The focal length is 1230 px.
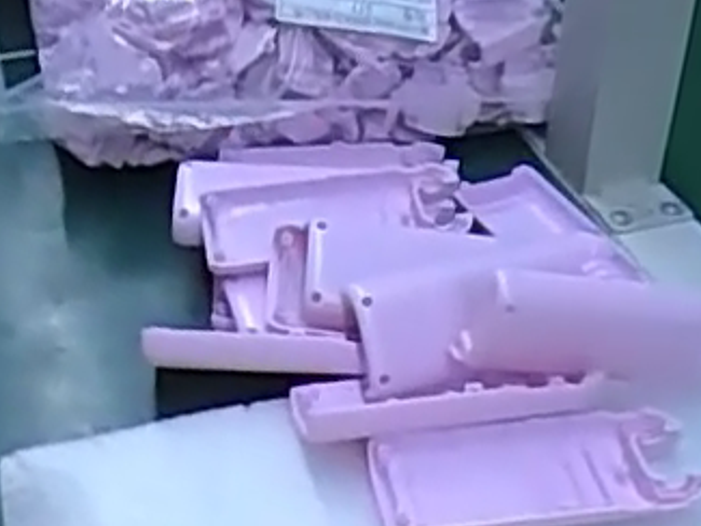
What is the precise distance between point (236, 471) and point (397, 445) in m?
0.06

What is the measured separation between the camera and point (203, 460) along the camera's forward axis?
0.44m

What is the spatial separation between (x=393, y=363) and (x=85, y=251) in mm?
172

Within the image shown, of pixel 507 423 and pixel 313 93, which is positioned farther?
pixel 313 93

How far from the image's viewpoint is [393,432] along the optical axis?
429 millimetres

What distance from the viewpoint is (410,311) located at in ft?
1.47

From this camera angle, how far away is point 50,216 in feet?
1.84

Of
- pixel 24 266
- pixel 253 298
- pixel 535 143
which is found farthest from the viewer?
pixel 535 143

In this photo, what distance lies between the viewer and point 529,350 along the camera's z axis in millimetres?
431

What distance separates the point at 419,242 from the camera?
18.26 inches

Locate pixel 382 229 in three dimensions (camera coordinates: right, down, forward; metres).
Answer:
(0.012, -0.013, 0.476)

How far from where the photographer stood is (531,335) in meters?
0.43

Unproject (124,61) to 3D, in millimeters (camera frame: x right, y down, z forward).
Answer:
(-100, -89, 535)

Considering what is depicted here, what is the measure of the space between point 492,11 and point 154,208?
18.8cm

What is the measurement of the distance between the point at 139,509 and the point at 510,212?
0.771 ft

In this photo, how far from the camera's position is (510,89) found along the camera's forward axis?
588 millimetres

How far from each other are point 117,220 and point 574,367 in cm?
22.1

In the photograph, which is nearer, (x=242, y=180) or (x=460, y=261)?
(x=460, y=261)

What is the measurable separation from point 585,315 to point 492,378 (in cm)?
3.9

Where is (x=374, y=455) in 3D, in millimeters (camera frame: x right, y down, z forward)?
(8, 65, 426)

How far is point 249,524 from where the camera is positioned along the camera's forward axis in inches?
16.41

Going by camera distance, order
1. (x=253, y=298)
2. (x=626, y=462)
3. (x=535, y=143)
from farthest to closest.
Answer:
(x=535, y=143)
(x=253, y=298)
(x=626, y=462)
